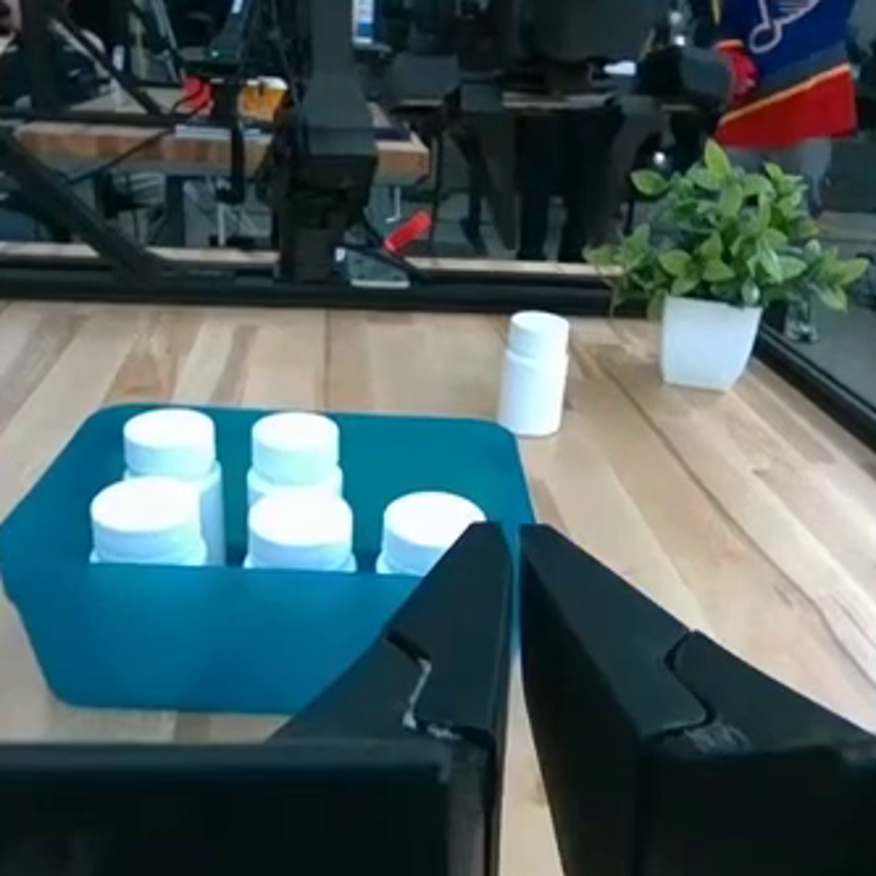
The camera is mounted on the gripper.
### Any idea how wide the white pot is? [inches]
2.5

### how far between the white pot at <706, 327> and the potted plant at <724, 256>
[inches]
2.0

### Where along the depth axis is the teal basket, counting from the camera? [inches]
11.2

